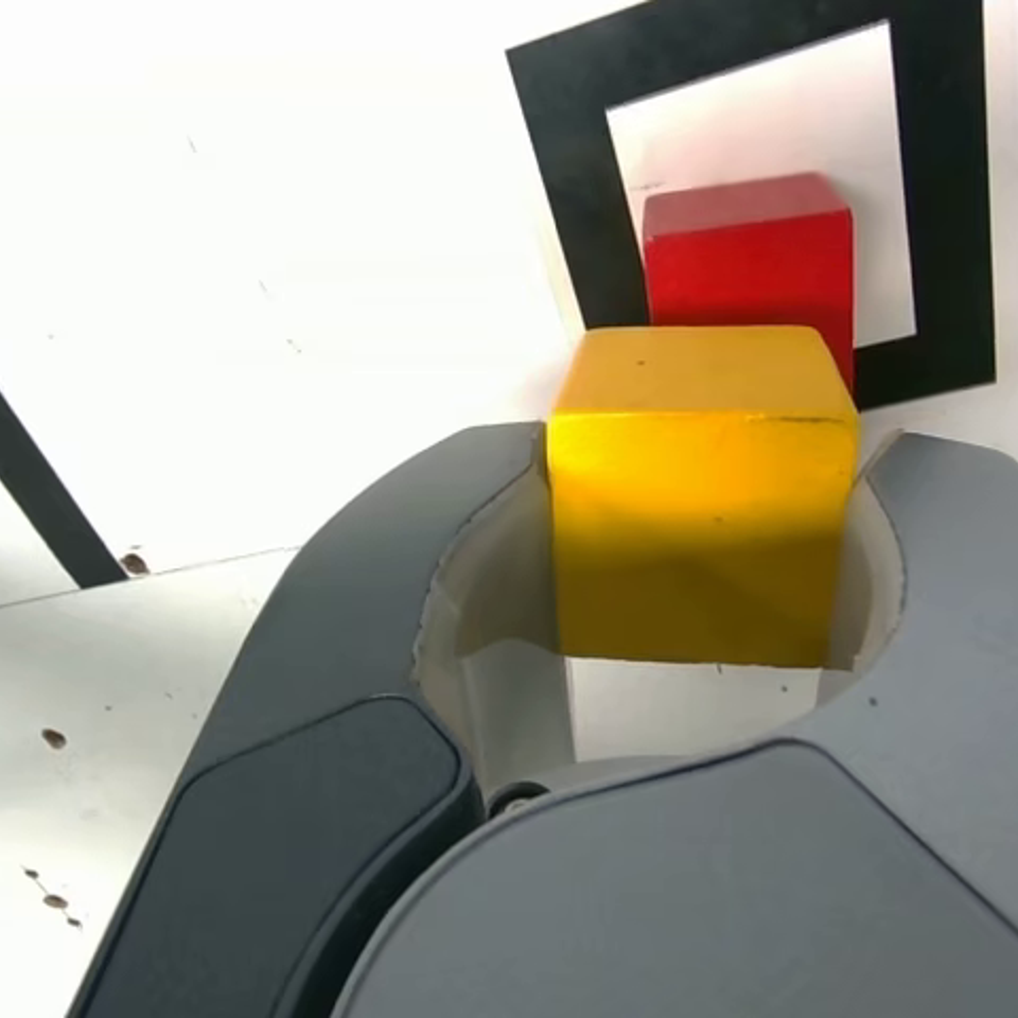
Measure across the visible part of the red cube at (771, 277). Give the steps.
True size ≈ 4.1 cm
Edges: (645, 277), (855, 277)
Apparent size = 855 - 645 = 210 px
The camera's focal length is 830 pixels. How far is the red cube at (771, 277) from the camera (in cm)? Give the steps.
Depth = focal length * true size / apparent size = 830 * 4.1 / 210 = 16.2 cm
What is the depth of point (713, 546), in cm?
10.7
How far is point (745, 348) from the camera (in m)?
0.126
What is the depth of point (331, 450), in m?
0.239
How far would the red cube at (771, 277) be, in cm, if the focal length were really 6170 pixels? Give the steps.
Depth = focal length * true size / apparent size = 6170 * 4.1 / 210 = 120.5 cm
